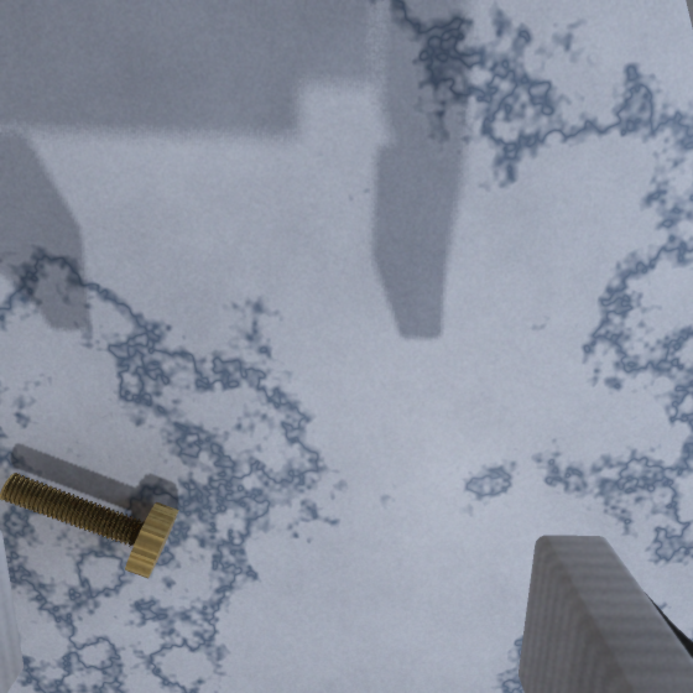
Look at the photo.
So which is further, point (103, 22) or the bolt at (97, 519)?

bolt at (97, 519)

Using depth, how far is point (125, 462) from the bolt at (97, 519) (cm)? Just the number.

1.7

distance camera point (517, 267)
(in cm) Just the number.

15.1

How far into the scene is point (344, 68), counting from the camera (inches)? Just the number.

5.4

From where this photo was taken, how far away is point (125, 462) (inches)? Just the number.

6.6

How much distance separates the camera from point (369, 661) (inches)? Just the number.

7.4

